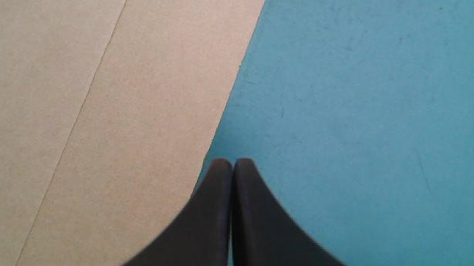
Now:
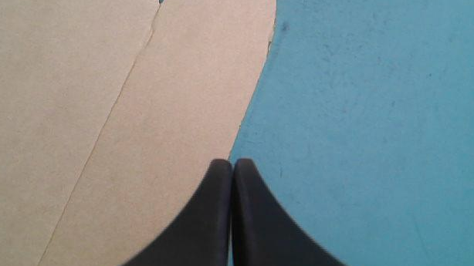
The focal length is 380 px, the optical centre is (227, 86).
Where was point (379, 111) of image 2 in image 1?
[386, 48]
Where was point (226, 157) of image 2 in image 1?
[226, 98]
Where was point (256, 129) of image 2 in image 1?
[257, 69]
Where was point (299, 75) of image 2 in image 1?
[302, 12]
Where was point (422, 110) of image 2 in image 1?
[431, 46]
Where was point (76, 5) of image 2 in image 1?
out of view
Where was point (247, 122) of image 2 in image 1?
[247, 62]
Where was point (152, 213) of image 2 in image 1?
[152, 155]
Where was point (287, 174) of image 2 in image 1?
[289, 114]
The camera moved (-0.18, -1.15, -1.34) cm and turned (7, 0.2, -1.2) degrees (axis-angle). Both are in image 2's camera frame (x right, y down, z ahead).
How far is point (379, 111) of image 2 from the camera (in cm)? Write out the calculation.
Same point in image 1: (386, 48)
Lens distortion: small
With the camera's turn undone = (386, 48) rotated by (-7, -0.2, 1.2) degrees = (384, 98)
Disparity in y = 98 - 111 = -13 px
Pixels from centre = 98 - 86 = 12 px
Depth = (focal length * move down - pixels from centre * move ahead) / disparity = (380 * (-1.15) - 12 * (-1.34)) / (-13) = (-437 - (-16.08)) / (-13) = -420.92 / (-13) = 32.4 cm
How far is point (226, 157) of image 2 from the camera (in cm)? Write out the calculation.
Same point in image 1: (226, 98)
Lens distortion: small
With the camera's turn undone = (226, 98) rotated by (-7, -0.2, 1.2) degrees = (224, 145)
Disparity in y = 145 - 157 = -12 px
Pixels from centre = 145 - 86 = 59 px
Depth = (focal length * move down - pixels from centre * move ahead) / disparity = (380 * (-1.15) - 59 * (-1.34)) / (-12) = (-437 - (-79.06)) / (-12) = -357.94 / (-12) = 29.8 cm
